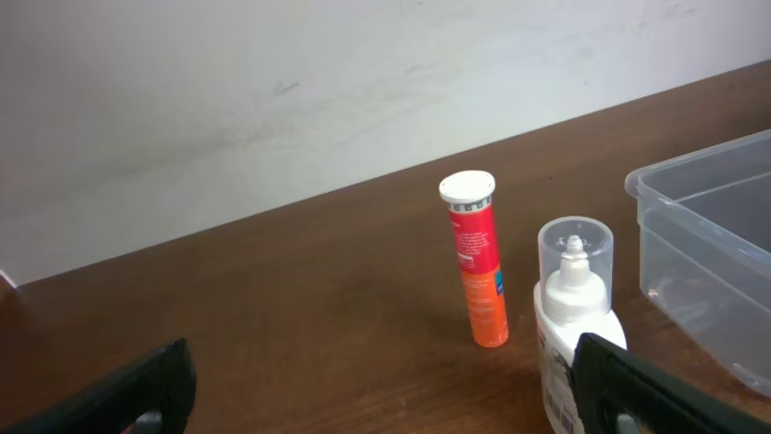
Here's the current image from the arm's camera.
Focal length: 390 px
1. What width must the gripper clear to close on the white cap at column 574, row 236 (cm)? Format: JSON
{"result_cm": 3.0}
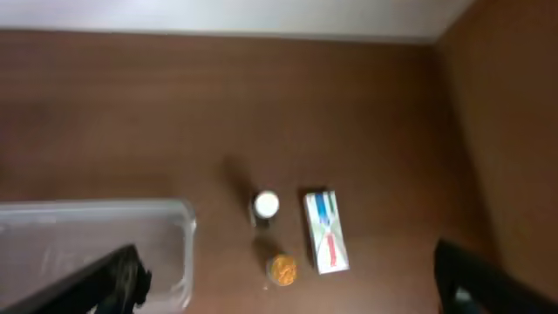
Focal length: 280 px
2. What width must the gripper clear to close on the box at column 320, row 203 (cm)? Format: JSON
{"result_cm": 5.2}
